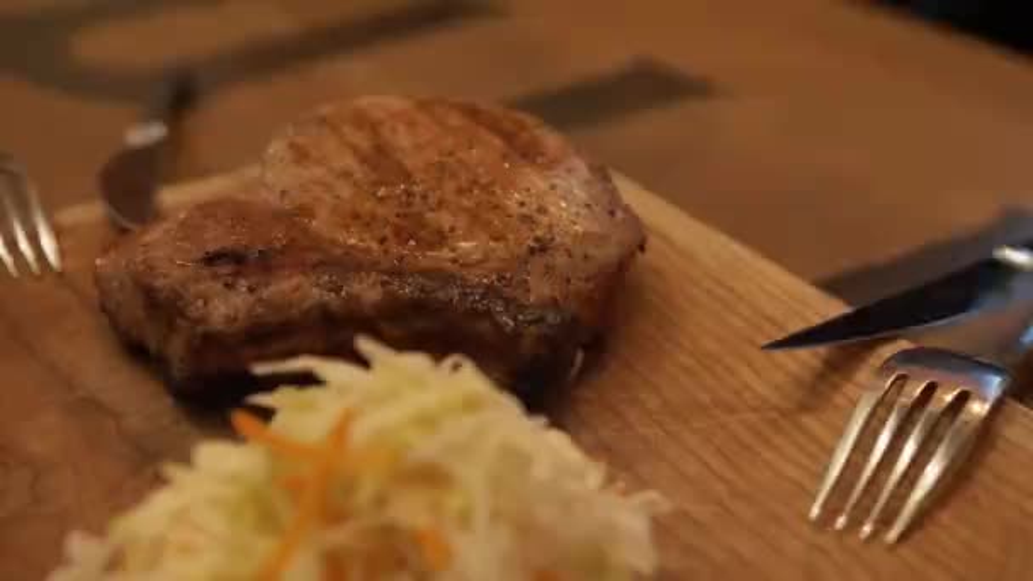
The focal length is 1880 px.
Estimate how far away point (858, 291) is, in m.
0.540
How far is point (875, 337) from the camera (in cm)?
45.2
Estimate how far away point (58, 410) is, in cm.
43.4
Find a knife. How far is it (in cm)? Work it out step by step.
Position in the image: (145, 155)
Opposite edges: (114, 223), (184, 73)
Size in the image = √((184 - 114)² + (223 - 73)²) = 166 px
Physical size ≈ 4.8 cm
Distance = focal length × physical size / size in the image = 1880 × 4.8 / 166 = 54.4 cm
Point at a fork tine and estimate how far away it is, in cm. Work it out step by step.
Position in the image: (880, 447)
Opposite edges: (836, 529), (916, 383)
Size in the image = √((916 - 836)² + (529 - 383)²) = 166 px
Physical size ≈ 3.8 cm
Distance = focal length × physical size / size in the image = 1880 × 3.8 / 166 = 43.0 cm
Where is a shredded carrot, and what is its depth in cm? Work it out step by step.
Position in the image: (269, 437)
Opposite edges: (230, 417), (316, 456)
Size in the image = √((316 - 230)² + (456 - 417)²) = 94 px
Physical size ≈ 1.8 cm
Distance = focal length × physical size / size in the image = 1880 × 1.8 / 94 = 36.0 cm
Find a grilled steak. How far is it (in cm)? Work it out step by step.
Position in the image: (383, 245)
Opposite edges: (97, 281), (637, 219)
Size in the image = √((637 - 97)² + (281 - 219)²) = 544 px
Physical size ≈ 12.8 cm
Distance = focal length × physical size / size in the image = 1880 × 12.8 / 544 = 44.2 cm
